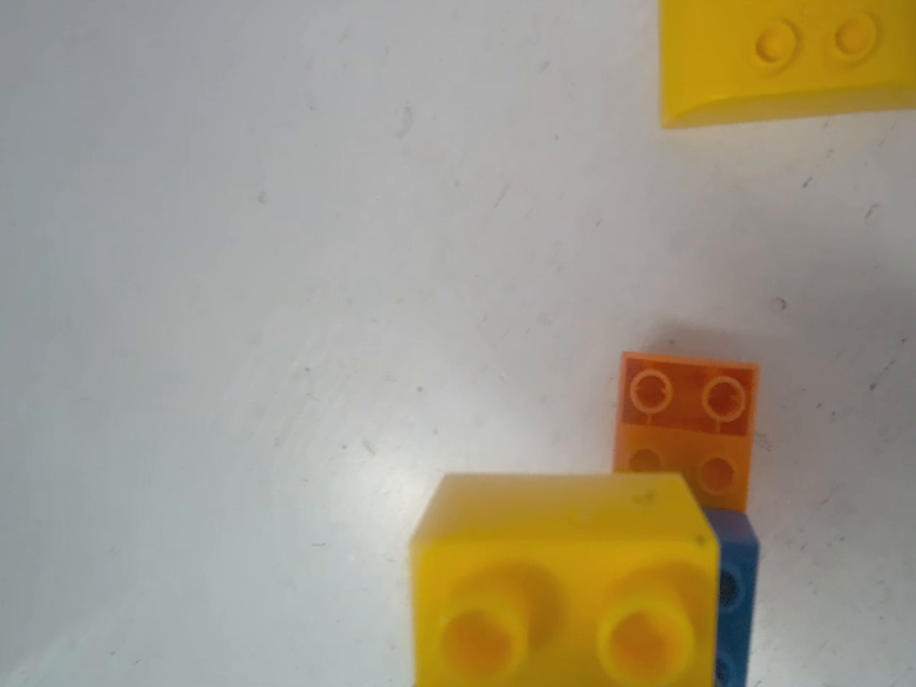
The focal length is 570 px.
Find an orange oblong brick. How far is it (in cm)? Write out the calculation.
Pixel: (682, 399)
Edge pixels: (616, 425), (753, 438)
Size in pixels = sqrt((753 - 616)^2 + (438 - 425)^2) = 138 px
Actual size ≈ 3.0 cm
Distance from the camera = focal length * actual size / size in pixels = 570 * 3.0 / 138 = 12.4 cm
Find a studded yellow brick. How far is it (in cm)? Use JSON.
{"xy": [796, 25], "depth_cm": 12.2}
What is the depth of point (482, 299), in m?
0.157
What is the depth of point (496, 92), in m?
0.154
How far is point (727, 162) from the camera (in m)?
0.143
